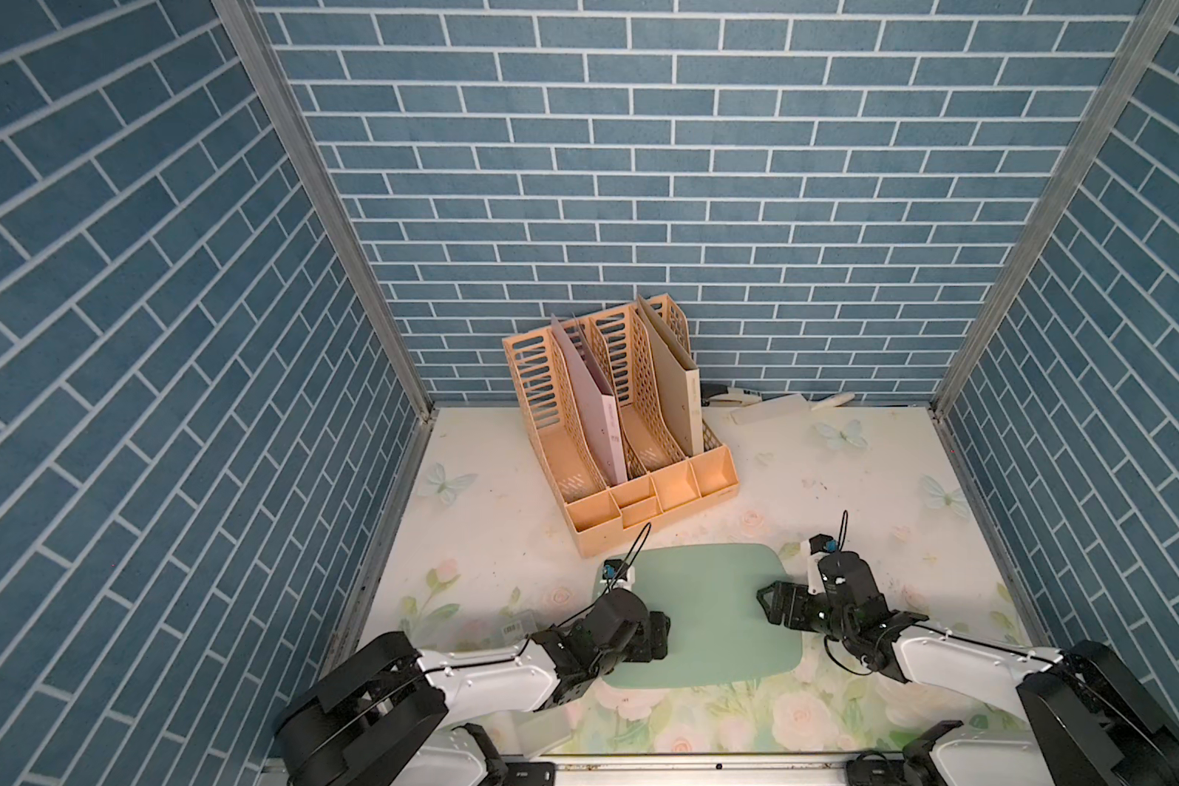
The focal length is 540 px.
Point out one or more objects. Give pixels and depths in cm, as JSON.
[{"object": "pink folder", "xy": [599, 405], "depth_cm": 83.1}, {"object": "beige folder", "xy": [681, 381], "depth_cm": 88.0}, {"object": "peach plastic file organizer", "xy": [610, 397], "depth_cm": 82.4}]
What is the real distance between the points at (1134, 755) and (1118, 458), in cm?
51.4
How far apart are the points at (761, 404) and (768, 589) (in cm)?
49.7
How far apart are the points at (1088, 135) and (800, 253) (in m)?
0.44
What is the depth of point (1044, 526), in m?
0.94
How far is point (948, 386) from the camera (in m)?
1.22
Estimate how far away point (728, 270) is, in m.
1.01
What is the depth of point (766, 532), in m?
1.03
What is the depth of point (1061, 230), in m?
0.92
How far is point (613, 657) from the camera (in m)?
0.72
